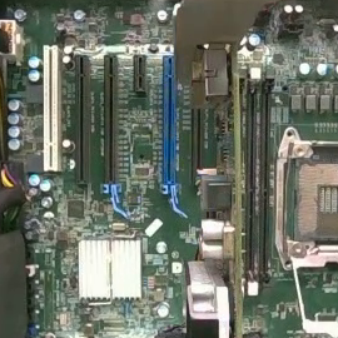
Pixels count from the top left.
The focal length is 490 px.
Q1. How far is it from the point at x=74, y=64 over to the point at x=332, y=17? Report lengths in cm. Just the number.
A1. 18.7

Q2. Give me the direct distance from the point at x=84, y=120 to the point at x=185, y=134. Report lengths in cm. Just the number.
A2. 7.2

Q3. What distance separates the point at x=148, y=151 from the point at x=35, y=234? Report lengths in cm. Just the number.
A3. 10.1

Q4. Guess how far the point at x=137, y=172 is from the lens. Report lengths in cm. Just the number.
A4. 35.4

